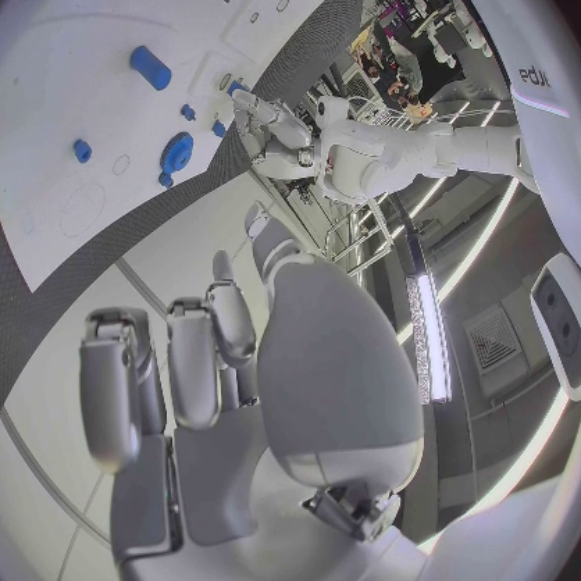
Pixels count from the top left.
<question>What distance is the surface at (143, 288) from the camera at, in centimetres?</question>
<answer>Close to 80.7 centimetres.</answer>
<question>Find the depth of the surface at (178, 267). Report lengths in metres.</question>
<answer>Approximately 0.981 metres.</answer>
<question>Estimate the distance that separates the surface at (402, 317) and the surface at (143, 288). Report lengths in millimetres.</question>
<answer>Approximately 2966 millimetres.</answer>
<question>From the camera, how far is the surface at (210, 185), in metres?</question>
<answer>About 0.507 metres.</answer>
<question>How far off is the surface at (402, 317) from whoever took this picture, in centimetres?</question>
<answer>It's roughly 249.6 centimetres from the lens.</answer>
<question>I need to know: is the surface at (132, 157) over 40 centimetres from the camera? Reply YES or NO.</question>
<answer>NO</answer>
